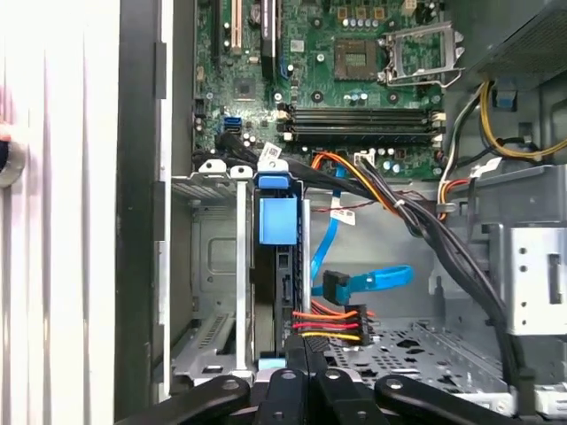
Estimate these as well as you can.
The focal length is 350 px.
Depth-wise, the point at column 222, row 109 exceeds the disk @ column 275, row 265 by 5.3 inches.
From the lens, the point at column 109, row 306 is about 13.8 inches away.
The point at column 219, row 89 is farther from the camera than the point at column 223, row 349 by 4.0 inches.
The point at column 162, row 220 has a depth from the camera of 7.3 inches.
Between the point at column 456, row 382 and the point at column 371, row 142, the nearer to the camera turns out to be the point at column 456, row 382.
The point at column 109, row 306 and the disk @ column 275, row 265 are 9.2 inches apart.
